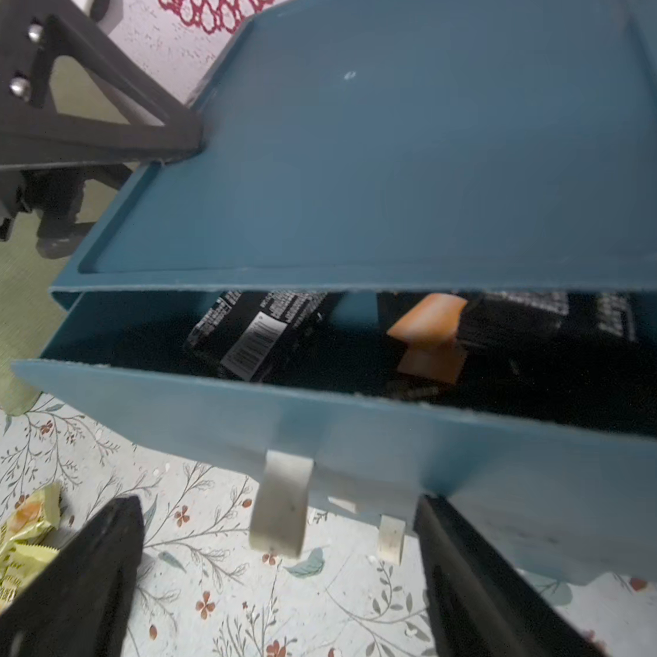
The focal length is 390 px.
Q: How far are the tips of the gripper jaws from the yellow snack packet seen at (34, 519)? I need it in centimetres. No need to be exact. Use a full sentence.
A: The separation between the fingertips and the yellow snack packet seen at (34, 519) measures 36 cm.
